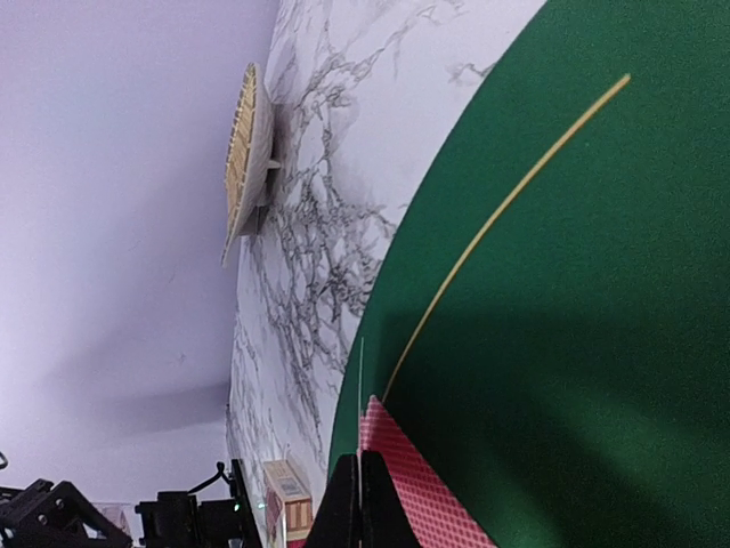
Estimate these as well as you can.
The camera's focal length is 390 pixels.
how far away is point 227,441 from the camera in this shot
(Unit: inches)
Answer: 26.5
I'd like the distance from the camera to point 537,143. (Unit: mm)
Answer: 89
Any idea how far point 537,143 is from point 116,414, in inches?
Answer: 28.8
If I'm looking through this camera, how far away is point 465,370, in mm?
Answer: 111
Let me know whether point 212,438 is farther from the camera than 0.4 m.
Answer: yep
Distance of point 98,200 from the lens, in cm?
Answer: 45.7
